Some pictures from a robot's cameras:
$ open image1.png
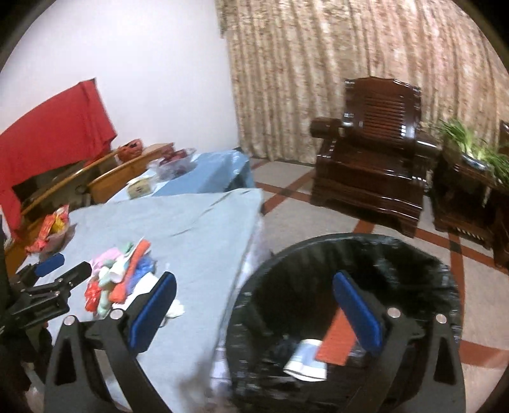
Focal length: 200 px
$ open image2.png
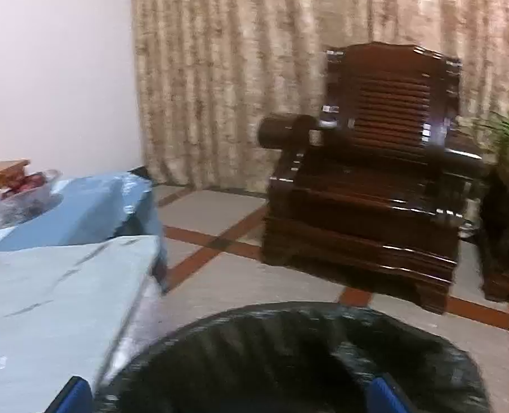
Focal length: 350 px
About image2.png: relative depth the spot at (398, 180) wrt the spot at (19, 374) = 1.17 metres
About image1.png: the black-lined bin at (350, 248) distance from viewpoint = 0.33 metres
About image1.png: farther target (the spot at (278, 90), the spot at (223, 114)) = the spot at (223, 114)
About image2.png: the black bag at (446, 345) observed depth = 0.27 metres
